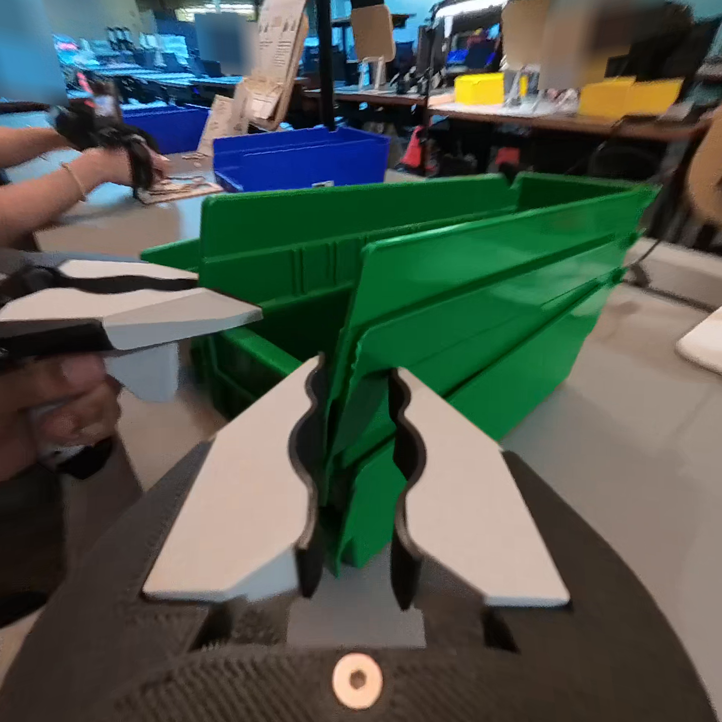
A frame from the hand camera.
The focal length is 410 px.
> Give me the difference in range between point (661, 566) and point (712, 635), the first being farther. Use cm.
~3.1 cm
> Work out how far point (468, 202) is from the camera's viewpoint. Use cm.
~30.2 cm
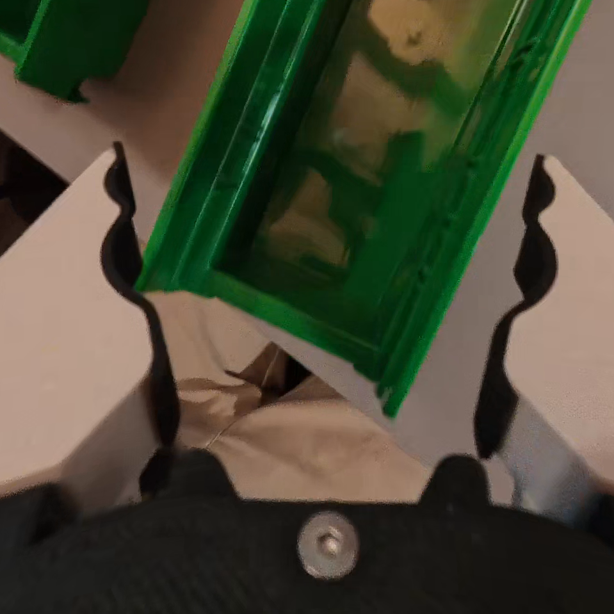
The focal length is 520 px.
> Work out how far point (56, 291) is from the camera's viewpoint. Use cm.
~8.7 cm
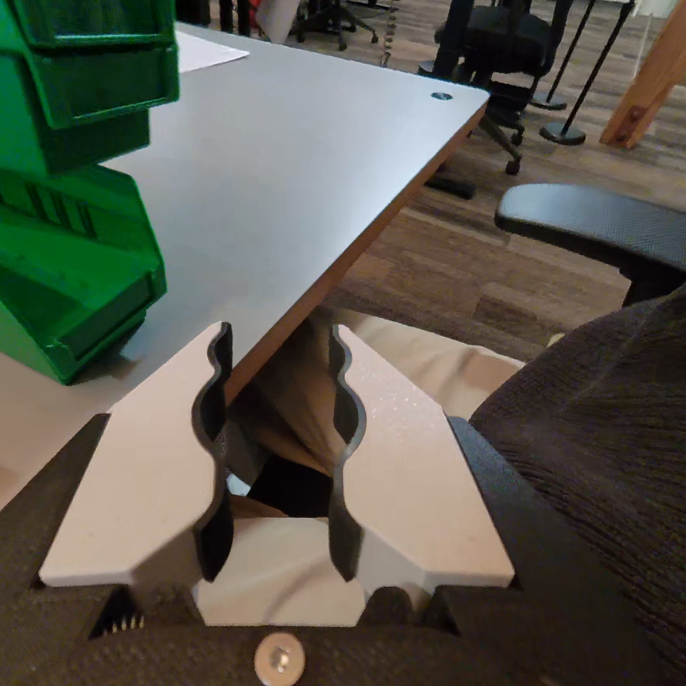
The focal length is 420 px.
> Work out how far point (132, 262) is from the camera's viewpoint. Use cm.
~27.4 cm
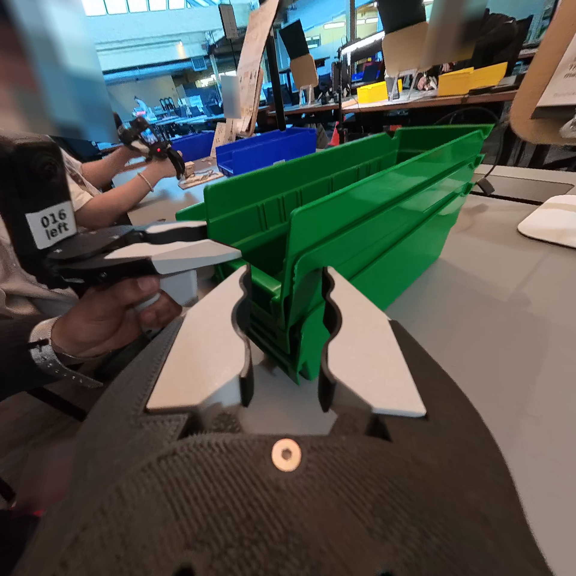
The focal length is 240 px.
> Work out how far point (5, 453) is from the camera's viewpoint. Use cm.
~99.8 cm
